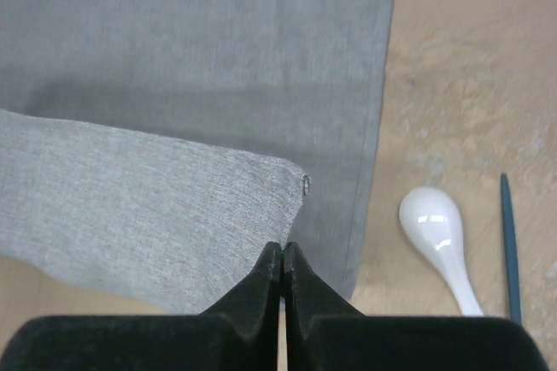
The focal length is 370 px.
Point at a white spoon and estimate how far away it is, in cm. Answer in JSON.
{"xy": [429, 214], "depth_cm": 28.4}
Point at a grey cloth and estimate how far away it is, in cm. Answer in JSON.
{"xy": [144, 214], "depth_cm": 22.1}
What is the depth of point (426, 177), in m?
0.295
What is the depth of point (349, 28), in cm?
29.7
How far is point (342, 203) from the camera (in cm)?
31.0
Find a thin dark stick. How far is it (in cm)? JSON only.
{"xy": [507, 209], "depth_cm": 28.3}
